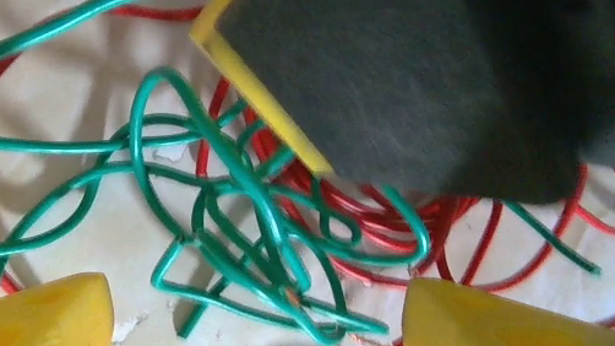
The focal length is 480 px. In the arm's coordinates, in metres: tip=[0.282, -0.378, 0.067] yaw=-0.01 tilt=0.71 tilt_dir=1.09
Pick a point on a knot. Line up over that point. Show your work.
Knot: pixel (249, 243)
Where the gripper would land: (196, 268)
Gap right in the picture ≈ 0.010 m
Gap up in the picture ≈ 0.009 m
Picture right, in the arm's axes = (cos(yaw), sin(yaw)) = (cos(-0.01), sin(-0.01)) = (1.000, -0.010)
Picture up, in the arm's axes = (-sin(yaw), cos(yaw)) = (0.010, 1.000)
Move = gap right * picture right + gap up * picture up = 0.010 * (1.000, -0.010) + 0.009 * (0.010, 1.000) = (0.010, 0.009) m
New position = tip + move = (0.282, -0.378) + (0.010, 0.009) = (0.292, -0.369) m
Distance to move = sqrt(0.010^2 + 0.009^2) = 0.013 m
Already lined up (within 0.02 m)? 0.013 < 0.02, so yes
